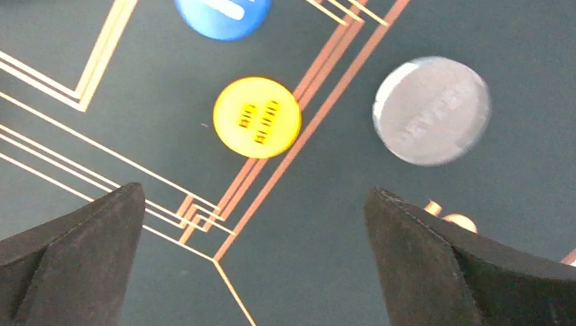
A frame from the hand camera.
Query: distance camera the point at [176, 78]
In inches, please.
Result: 8.5
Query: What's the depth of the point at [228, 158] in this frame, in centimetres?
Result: 24.0
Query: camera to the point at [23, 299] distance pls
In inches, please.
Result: 2.9
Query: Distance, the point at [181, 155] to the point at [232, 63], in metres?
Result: 0.066
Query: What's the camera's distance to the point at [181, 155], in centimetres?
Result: 23.7
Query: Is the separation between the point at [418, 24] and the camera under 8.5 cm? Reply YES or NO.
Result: NO
